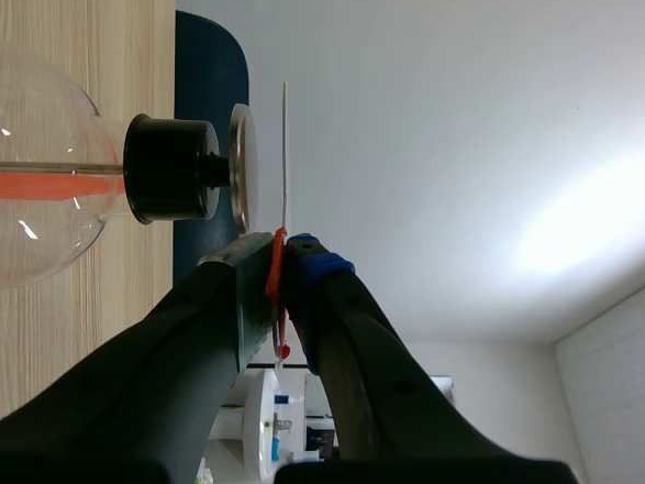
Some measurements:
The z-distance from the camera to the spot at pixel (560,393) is 2.367 meters.
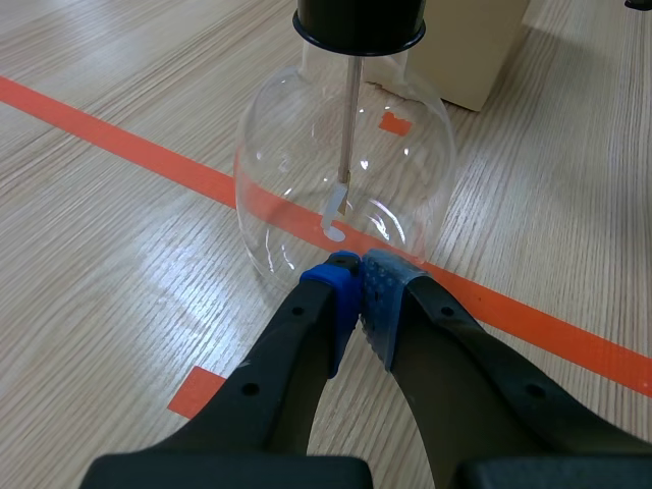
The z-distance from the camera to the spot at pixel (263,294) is 0.194 meters.
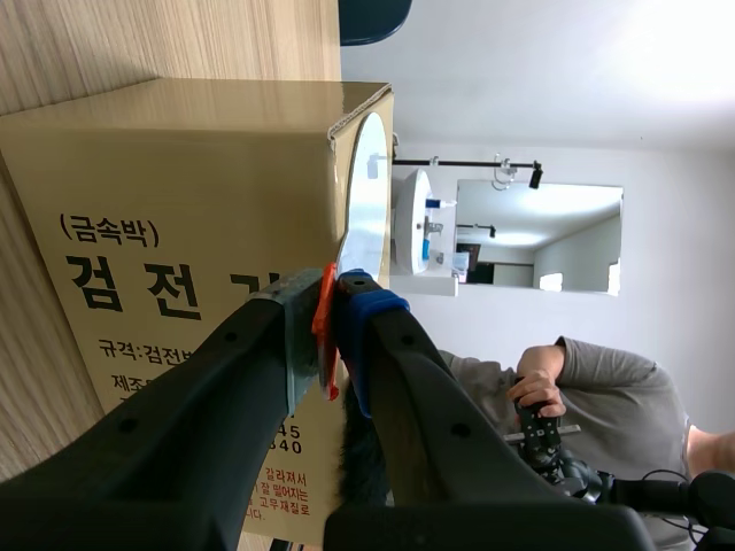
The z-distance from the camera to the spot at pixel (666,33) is 1.392 meters.
